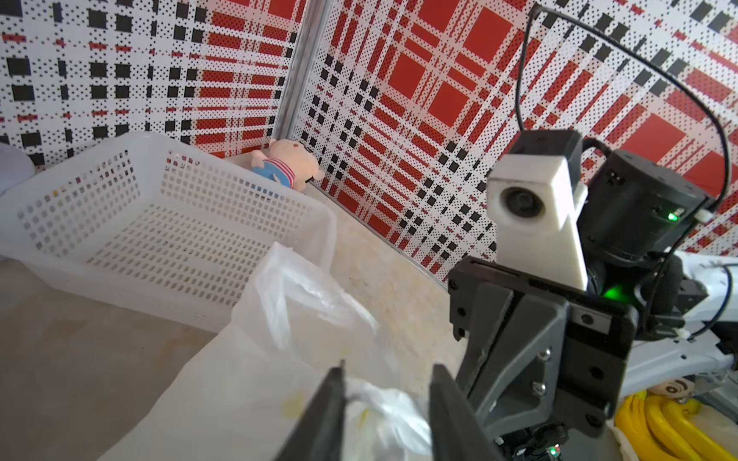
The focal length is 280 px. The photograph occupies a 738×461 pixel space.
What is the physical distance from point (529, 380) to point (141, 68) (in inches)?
25.42

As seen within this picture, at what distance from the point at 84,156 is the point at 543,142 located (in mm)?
529

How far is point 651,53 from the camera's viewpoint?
1.476ft

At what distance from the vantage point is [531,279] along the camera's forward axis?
6.86 inches

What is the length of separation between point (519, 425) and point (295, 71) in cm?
80.0

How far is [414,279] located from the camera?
0.688 m

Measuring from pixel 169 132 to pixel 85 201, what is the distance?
0.239 m

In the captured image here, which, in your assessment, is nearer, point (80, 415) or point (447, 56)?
point (80, 415)

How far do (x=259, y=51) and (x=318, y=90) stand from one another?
165mm

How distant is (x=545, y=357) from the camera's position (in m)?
0.145

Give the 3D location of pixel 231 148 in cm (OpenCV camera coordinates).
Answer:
(-34.7, -19.5, 73.7)

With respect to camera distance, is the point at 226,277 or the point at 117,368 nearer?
the point at 117,368

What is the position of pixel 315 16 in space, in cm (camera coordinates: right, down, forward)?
(-12.3, -47.0, 65.8)

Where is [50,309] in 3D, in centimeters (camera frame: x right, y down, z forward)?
(-37.5, 8.7, 36.3)

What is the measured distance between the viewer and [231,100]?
0.650 m

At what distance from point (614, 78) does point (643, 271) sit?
1.547 feet

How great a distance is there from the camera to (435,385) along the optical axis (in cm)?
8.5

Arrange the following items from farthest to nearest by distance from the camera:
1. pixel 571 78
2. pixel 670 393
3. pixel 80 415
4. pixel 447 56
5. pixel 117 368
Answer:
pixel 670 393 → pixel 447 56 → pixel 571 78 → pixel 117 368 → pixel 80 415

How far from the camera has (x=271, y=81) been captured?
703 mm

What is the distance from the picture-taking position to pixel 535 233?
0.137 m

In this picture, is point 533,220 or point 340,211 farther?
point 340,211

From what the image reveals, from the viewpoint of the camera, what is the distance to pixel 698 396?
26.85 inches

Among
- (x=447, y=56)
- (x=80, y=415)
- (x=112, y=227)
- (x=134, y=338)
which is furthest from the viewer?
(x=447, y=56)
